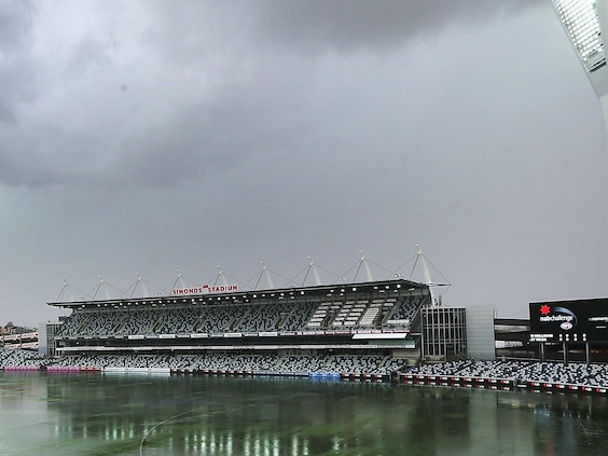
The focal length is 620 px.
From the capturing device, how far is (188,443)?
117 ft

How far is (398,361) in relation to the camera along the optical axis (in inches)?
3107

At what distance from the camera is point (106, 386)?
245 feet

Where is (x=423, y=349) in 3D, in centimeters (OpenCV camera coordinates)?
(1508, 1547, 7879)

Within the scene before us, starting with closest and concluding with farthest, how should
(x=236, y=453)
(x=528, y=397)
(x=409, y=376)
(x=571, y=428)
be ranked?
(x=236, y=453), (x=571, y=428), (x=528, y=397), (x=409, y=376)

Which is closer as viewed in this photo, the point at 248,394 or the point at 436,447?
the point at 436,447

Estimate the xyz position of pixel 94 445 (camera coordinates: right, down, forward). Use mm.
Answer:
(-12127, 12590, 35514)

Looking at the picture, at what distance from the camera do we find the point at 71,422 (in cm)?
4517

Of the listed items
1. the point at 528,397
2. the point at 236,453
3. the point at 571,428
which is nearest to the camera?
the point at 236,453

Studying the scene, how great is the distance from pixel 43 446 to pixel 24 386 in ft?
150

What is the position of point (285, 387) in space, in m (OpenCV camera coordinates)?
(-2.11, 17.66, 68.37)

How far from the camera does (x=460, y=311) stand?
261 ft

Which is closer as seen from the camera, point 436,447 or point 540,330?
point 436,447

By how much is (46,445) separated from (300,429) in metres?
15.3

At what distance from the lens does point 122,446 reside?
34926 mm

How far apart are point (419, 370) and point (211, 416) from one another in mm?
34445

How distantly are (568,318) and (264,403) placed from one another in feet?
105

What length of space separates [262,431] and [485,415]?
16.8m

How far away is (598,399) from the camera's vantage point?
175 ft

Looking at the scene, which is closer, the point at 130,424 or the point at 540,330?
the point at 130,424

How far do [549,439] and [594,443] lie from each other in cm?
235

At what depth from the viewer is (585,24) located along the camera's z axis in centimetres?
6320

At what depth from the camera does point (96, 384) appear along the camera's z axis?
257ft
